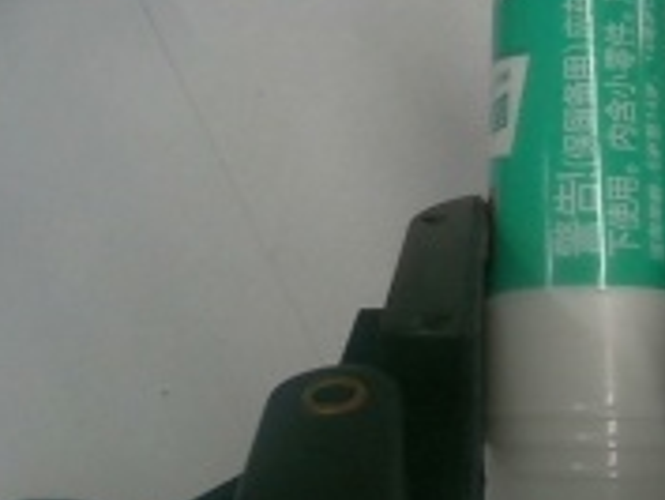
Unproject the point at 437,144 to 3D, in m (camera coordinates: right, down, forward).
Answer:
(0.025, -0.025, 0.189)

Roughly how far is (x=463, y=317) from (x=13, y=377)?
0.156 meters

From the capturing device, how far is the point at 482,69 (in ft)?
0.633

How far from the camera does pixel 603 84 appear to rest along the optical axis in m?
0.077

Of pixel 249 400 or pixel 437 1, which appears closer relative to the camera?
pixel 249 400

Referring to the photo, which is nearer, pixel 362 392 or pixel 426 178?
pixel 362 392

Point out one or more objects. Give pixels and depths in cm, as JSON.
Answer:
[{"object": "tube", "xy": [587, 88], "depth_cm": 7.7}]

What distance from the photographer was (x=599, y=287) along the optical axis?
74 mm

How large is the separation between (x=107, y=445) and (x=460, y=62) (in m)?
0.117

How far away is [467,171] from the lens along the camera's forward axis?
0.185 metres

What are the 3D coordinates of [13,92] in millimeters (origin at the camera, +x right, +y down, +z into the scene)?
(-81, -42, 234)

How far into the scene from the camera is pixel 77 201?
0.215 m

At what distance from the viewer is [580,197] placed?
0.248ft

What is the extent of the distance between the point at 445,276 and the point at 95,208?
15.1cm

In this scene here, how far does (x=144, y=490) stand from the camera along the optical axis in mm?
182

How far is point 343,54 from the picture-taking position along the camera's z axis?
0.676ft

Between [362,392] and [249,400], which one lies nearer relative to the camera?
[362,392]
